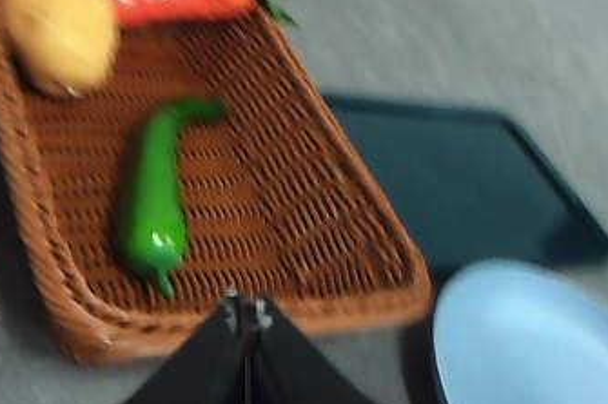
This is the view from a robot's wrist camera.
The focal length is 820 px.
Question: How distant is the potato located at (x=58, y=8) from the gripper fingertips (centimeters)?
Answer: around 30.7 cm

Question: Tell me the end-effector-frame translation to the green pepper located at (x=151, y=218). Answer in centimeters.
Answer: left 4.3 cm, down 8.5 cm, forward 22.3 cm

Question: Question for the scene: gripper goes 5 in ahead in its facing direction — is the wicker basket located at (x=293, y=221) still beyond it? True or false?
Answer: true

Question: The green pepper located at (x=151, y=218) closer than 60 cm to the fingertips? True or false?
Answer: true

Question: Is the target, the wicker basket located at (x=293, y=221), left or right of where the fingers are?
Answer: right

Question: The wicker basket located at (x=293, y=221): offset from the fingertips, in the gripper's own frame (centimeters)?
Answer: right 2.5 cm, down 11.9 cm, forward 29.1 cm

